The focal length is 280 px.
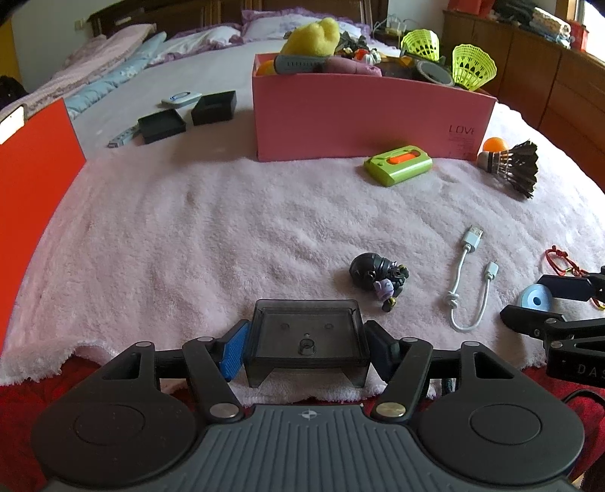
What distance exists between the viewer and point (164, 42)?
3.554 ft

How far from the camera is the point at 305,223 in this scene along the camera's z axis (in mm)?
212

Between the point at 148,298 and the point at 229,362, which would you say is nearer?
the point at 229,362

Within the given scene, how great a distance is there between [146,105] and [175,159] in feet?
1.138

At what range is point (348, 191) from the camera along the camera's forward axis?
241 millimetres

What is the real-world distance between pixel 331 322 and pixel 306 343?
18 mm

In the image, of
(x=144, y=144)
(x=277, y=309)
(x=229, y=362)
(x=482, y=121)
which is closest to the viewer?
(x=229, y=362)

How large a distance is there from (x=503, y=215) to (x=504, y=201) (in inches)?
1.20

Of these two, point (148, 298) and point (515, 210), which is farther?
point (515, 210)

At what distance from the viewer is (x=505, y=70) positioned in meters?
1.029

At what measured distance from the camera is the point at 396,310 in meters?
0.167

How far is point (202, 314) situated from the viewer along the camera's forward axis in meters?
0.161

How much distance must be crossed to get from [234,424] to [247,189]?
21.4 cm

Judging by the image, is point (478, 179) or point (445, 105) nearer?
point (445, 105)

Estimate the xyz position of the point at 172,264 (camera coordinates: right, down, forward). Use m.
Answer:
(-0.097, 0.003, 0.185)

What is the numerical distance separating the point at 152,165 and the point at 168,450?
31.8 cm

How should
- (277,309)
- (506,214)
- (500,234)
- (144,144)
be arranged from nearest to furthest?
(277,309) → (500,234) → (506,214) → (144,144)

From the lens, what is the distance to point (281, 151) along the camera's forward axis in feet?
0.886

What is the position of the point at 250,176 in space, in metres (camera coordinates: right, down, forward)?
(-0.055, -0.078, 0.253)

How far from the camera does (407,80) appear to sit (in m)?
0.221

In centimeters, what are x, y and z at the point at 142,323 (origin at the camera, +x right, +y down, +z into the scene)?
(-10.6, 4.0, 15.4)

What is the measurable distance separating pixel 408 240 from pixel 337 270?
63mm

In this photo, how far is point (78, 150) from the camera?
285mm
